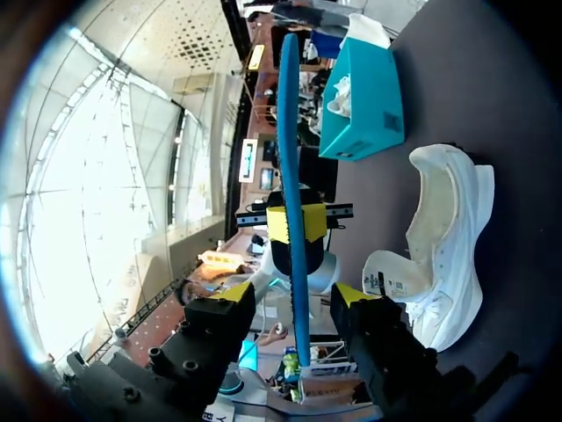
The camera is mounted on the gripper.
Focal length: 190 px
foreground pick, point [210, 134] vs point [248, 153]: point [210, 134]
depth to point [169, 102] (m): 4.08
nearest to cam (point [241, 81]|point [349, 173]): point [349, 173]
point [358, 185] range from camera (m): 0.64
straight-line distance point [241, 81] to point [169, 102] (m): 3.01
